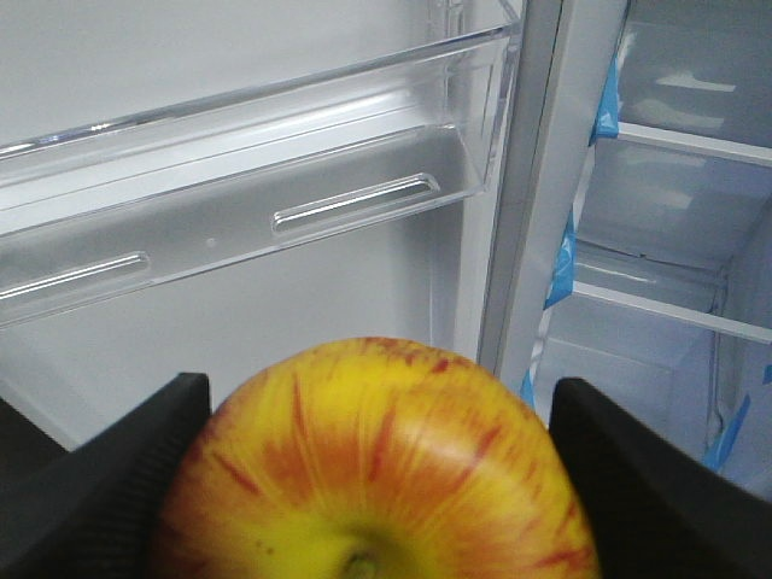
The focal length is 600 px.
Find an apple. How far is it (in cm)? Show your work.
Position in the image: (368, 446)
Edge pixels: (186, 458), (559, 458)
Apparent size = 559 - 186 = 373 px
Actual size ~ 6.0 cm
Depth = focal length * actual size / apparent size = 600 * 6.0 / 373 = 9.7 cm
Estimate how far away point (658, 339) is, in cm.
112.1
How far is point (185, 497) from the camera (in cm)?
9.2
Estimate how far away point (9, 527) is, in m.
0.066
